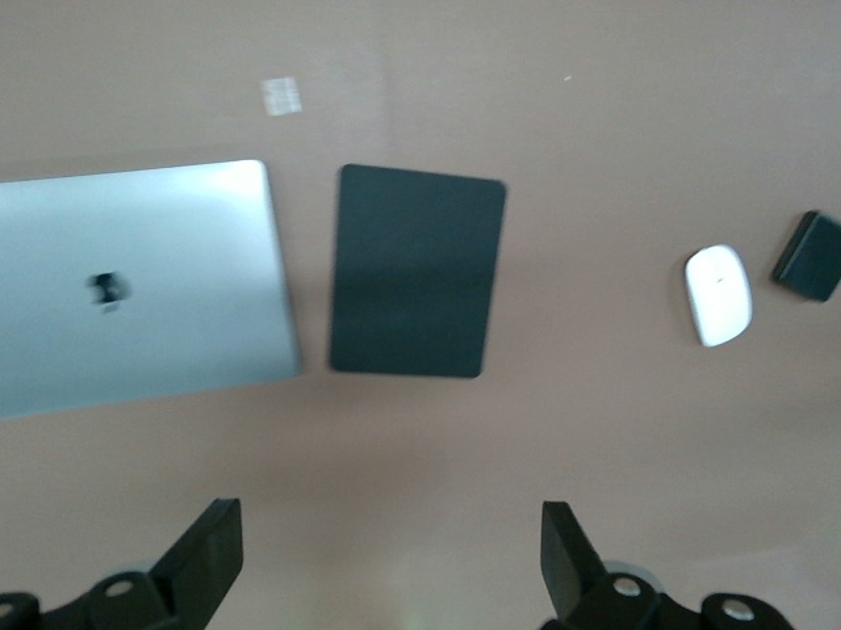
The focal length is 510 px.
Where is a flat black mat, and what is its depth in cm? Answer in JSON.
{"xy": [417, 271], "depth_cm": 50.9}
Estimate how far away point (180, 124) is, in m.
0.445
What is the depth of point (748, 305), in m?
0.560
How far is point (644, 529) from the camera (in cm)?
63.6
